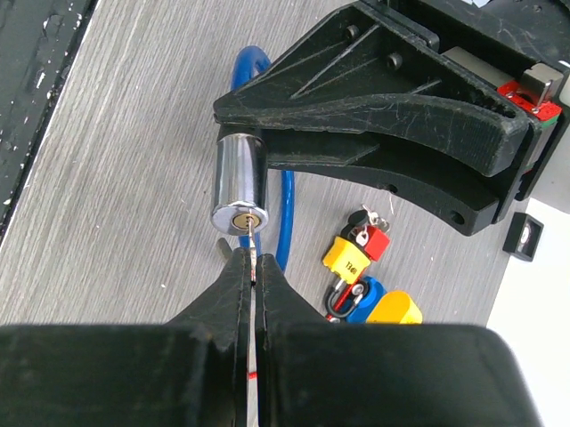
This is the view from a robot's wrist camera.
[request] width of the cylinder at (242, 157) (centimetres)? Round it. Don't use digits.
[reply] two centimetres
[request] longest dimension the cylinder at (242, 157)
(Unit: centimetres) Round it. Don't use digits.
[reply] five centimetres
